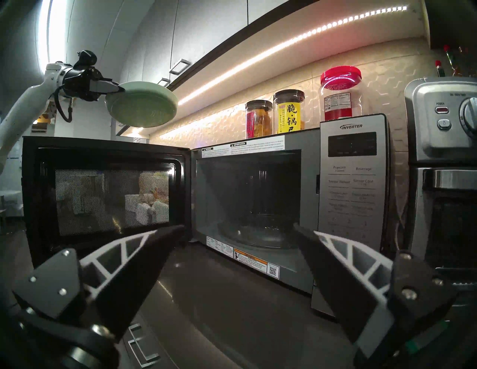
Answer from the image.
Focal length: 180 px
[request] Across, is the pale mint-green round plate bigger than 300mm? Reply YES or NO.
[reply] NO.
